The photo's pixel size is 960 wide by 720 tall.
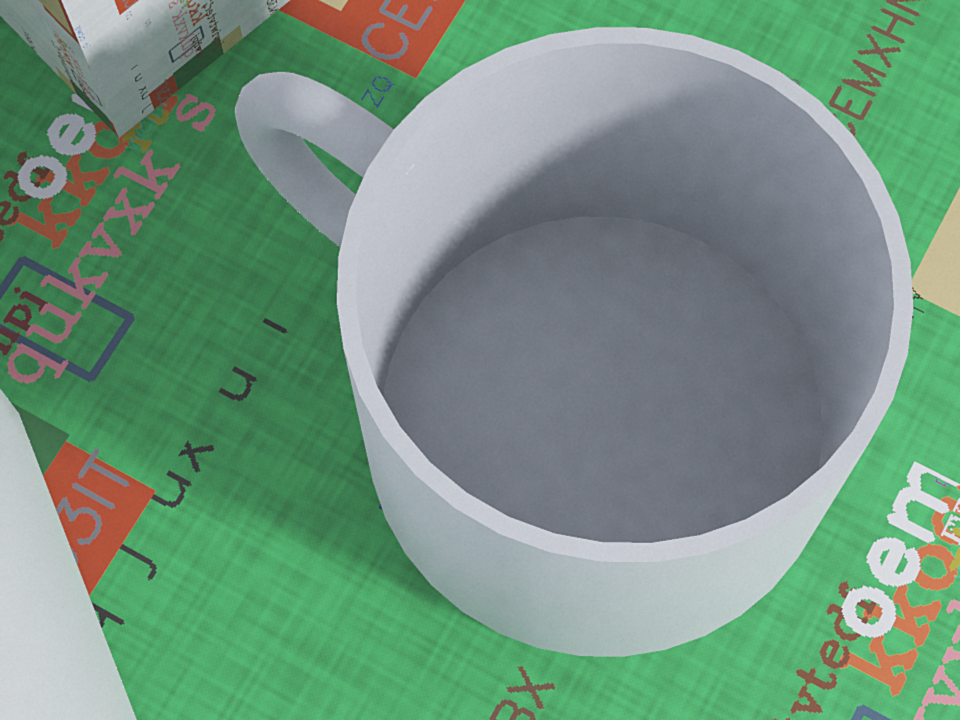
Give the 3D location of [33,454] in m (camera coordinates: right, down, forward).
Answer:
(-0.087, 0.018, 0.376)

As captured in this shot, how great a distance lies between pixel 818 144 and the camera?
0.322 metres

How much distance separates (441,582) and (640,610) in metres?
0.047

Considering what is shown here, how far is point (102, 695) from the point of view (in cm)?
32.6

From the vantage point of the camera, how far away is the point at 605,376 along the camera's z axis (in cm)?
37.9

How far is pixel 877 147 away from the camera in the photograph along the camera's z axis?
399 mm

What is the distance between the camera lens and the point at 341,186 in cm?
37.0

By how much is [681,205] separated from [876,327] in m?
0.067

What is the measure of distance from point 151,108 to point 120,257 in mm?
33

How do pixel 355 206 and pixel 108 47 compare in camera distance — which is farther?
pixel 108 47

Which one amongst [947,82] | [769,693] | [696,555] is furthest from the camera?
[947,82]

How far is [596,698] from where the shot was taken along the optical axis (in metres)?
0.362

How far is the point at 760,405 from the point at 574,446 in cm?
3.7

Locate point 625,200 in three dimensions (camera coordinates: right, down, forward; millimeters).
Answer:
(29, -31, 382)

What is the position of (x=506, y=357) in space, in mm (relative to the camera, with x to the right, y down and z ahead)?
(5, 0, 380)

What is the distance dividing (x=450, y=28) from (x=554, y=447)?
0.096 m

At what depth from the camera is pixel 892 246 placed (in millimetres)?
310

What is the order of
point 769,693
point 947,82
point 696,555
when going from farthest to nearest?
point 947,82
point 769,693
point 696,555

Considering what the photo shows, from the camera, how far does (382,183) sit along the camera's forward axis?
0.316 meters

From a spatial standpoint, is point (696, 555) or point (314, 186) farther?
point (314, 186)

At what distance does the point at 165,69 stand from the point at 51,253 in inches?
1.73

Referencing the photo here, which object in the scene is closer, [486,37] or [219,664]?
[219,664]

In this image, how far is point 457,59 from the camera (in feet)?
1.334
